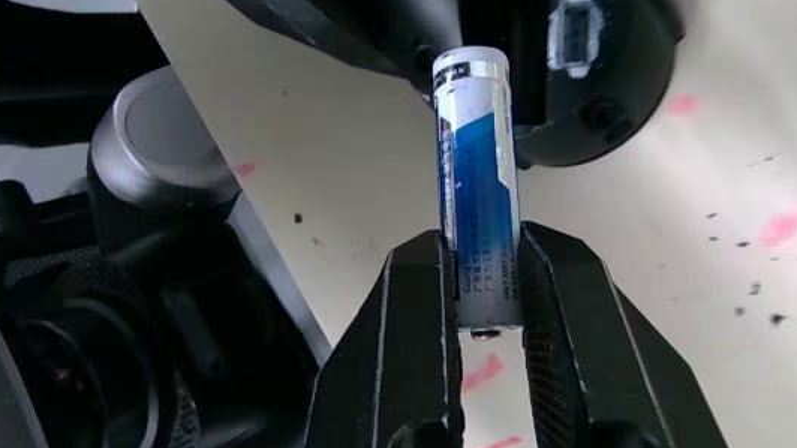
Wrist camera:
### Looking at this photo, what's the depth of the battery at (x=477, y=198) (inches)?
approximately 3.6 in

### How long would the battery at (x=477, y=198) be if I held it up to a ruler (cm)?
approximately 4.8 cm

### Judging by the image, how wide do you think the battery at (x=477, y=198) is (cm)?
approximately 1.2 cm

